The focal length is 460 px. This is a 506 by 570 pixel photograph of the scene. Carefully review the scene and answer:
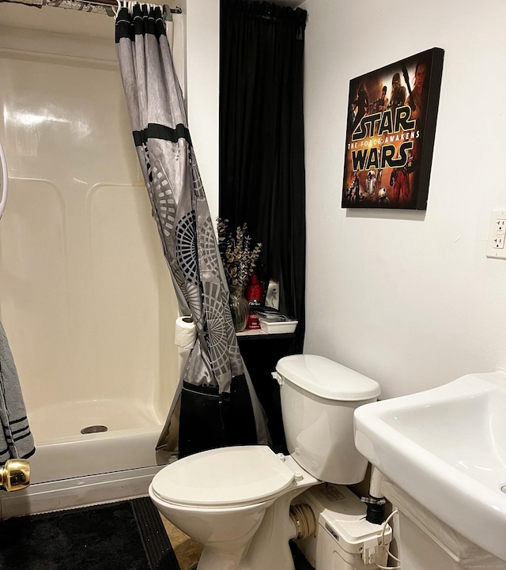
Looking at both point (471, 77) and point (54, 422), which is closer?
point (471, 77)

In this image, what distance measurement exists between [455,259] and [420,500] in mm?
738

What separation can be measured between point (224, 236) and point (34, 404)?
1.40 m

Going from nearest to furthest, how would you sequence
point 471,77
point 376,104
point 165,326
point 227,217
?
point 471,77 → point 376,104 → point 227,217 → point 165,326

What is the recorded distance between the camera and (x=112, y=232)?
2.55 m

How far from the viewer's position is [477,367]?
1298mm

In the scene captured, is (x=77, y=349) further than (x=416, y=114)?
Yes

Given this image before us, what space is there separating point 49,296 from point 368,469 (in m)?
1.82

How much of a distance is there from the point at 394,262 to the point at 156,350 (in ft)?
5.16

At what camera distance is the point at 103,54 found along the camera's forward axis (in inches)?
93.9

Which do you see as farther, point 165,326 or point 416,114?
point 165,326

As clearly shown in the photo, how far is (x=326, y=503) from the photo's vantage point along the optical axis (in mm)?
1687

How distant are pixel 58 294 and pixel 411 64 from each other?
202cm

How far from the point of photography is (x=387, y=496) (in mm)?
1091

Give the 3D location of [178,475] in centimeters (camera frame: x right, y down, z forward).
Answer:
(-25, 64, 154)

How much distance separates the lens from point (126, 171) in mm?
2531

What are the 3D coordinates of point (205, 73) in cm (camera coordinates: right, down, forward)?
(-20, -87, 189)

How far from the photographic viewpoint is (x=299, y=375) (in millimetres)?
1672

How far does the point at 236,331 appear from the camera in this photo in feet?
6.80

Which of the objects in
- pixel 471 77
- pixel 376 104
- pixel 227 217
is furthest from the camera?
pixel 227 217

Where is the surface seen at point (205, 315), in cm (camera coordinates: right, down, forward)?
(-19, 12, 188)

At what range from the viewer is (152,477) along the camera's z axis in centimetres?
206

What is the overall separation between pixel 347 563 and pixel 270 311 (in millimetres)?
1049
